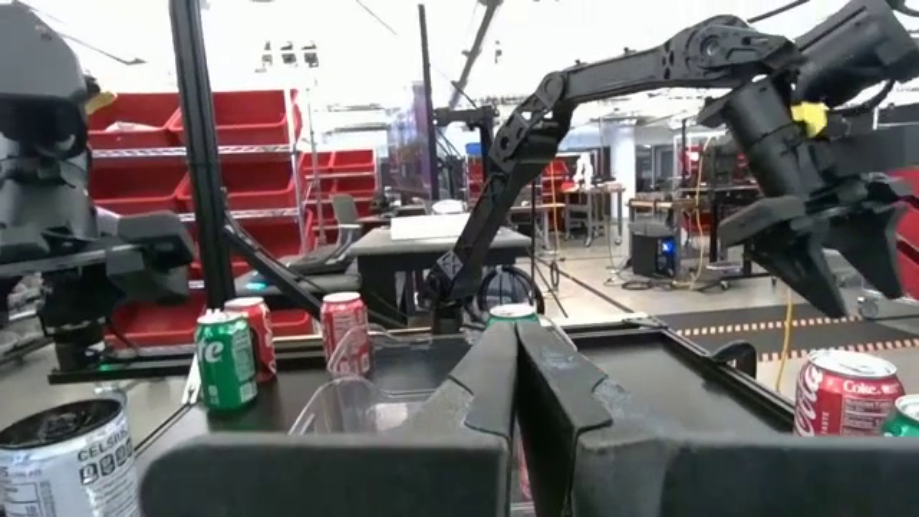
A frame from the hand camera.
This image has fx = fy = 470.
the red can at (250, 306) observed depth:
68 centimetres
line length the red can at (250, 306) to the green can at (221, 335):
8 centimetres
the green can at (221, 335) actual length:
13 centimetres
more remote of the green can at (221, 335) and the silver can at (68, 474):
The green can
